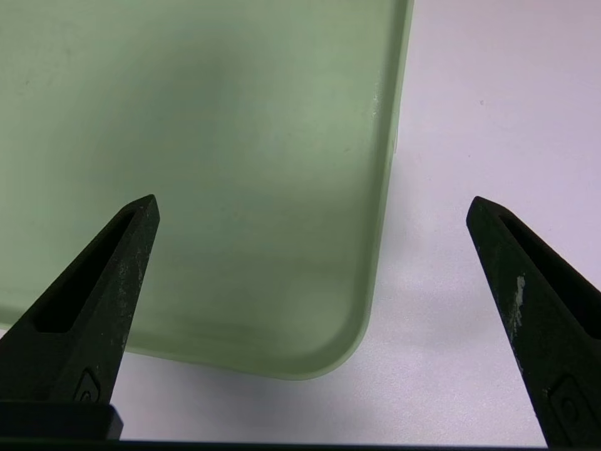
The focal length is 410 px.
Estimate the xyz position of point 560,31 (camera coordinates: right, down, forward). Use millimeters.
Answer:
(124, -92, 200)

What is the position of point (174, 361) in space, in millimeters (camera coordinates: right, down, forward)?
(-62, 67, 195)

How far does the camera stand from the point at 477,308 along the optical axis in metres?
0.19

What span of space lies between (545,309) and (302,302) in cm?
12.2

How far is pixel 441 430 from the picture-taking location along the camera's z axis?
0.19 meters

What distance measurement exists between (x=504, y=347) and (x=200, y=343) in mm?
143

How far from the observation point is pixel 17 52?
201 millimetres

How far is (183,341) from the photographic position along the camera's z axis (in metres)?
0.19

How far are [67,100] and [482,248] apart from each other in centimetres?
20.2

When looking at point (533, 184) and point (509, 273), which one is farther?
point (533, 184)

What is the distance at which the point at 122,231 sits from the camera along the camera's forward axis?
98 millimetres

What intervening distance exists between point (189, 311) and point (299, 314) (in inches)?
2.10

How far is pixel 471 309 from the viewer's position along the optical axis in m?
0.19

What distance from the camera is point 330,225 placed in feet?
0.64

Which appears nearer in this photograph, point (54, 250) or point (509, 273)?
point (509, 273)

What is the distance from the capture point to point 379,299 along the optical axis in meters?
0.20

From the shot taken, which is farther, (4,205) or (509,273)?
(4,205)

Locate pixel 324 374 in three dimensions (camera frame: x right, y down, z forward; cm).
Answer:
(1.1, 6.9, 19.0)

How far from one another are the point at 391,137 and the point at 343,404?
0.420ft

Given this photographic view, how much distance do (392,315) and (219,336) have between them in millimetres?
83

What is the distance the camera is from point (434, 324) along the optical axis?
0.636 feet
